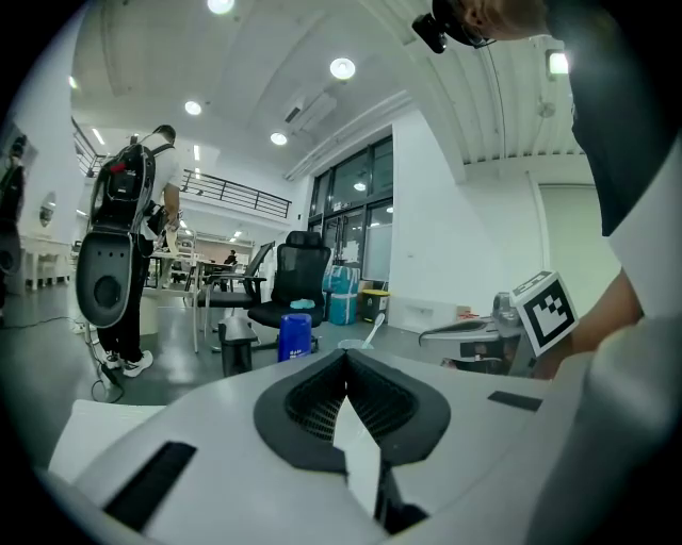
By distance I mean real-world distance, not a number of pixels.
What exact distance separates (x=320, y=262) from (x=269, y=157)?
5877mm

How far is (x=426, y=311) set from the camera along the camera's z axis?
2.207 m

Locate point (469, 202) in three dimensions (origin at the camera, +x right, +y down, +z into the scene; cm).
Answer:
(186.8, -100.7, 189.7)

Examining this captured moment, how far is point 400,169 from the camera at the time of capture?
2.747 metres

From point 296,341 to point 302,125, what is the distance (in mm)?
5702

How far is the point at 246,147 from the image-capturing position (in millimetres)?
4180

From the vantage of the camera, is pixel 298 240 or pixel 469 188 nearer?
pixel 298 240

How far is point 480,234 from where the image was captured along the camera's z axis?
180.6 cm

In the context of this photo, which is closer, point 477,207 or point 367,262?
point 477,207

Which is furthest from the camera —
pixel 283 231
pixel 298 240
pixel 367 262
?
pixel 283 231

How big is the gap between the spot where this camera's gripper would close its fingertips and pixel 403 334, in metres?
2.366

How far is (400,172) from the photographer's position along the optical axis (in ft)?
9.014

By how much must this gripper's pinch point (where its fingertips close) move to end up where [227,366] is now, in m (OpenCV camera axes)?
(-0.147, 0.064, 0.045)

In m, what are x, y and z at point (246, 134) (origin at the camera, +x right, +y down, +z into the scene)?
(-3.067, -4.411, 3.798)

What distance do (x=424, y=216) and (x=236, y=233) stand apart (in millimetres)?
6400

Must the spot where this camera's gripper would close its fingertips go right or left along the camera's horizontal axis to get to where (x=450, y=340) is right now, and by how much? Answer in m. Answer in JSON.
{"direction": "right", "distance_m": 0.121}

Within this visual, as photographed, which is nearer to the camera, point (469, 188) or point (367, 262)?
point (469, 188)

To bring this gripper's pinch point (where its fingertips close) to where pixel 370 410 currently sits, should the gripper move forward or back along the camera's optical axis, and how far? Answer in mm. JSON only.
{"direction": "back", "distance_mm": 35}

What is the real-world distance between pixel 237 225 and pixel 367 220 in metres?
4.465

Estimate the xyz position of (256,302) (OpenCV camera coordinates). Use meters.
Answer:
(-0.691, 0.257, 1.198)

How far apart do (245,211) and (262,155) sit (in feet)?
7.418

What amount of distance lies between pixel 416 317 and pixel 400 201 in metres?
2.049

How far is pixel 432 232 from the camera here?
2.312m

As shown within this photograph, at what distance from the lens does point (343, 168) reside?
4491mm

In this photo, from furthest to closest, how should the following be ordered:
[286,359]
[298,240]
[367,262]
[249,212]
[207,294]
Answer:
1. [249,212]
2. [367,262]
3. [298,240]
4. [207,294]
5. [286,359]

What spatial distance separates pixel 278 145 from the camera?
174.43 inches

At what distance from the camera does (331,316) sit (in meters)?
2.348
